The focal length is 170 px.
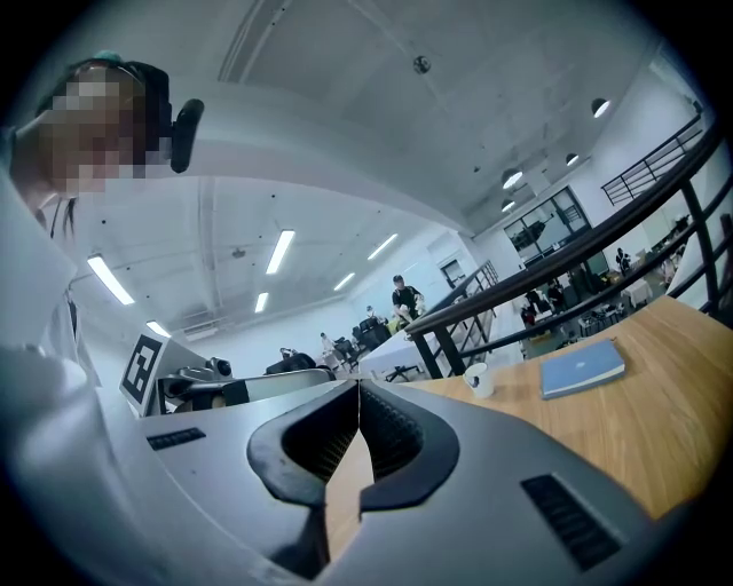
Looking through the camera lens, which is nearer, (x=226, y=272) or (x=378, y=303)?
(x=226, y=272)

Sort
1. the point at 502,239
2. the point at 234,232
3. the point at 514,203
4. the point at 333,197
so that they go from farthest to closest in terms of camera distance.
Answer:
the point at 502,239 → the point at 514,203 → the point at 333,197 → the point at 234,232

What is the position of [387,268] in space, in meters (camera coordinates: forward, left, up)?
(5.245, -0.689, 0.771)

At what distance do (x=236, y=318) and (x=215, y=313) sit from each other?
2.054ft

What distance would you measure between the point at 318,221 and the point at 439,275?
133.95 inches

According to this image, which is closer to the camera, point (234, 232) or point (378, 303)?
point (234, 232)

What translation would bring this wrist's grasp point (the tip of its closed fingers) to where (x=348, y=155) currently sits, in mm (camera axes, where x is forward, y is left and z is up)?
(1078, 126, 1178)

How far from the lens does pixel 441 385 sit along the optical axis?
64.1 cm

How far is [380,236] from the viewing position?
4959 millimetres

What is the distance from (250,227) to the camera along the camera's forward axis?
2.705 m

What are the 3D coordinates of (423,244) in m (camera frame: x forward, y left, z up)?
(4.829, -1.697, 1.441)

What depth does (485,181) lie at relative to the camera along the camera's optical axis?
3.568 meters

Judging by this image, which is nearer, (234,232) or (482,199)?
(234,232)

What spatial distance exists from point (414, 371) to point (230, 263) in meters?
4.016

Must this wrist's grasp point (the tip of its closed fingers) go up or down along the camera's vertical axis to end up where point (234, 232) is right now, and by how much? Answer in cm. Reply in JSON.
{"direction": "up", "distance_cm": 114.1}

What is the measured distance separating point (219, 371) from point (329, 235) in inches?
169.22

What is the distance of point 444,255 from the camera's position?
15.067ft

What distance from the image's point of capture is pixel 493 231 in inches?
195.37

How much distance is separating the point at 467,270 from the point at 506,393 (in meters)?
4.690

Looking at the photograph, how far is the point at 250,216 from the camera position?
2.493 metres

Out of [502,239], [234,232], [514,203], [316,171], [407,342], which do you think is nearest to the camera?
[316,171]

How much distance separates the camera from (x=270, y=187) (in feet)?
7.344

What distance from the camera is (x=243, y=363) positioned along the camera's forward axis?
4100mm

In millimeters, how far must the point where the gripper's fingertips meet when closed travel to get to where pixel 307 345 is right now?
5459

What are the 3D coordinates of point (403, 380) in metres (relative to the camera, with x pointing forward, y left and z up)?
(2.385, -0.572, -1.296)

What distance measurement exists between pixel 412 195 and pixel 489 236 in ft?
15.975

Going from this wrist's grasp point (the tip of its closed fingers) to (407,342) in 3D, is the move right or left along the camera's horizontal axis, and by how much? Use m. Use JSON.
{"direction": "right", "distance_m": 0.428}
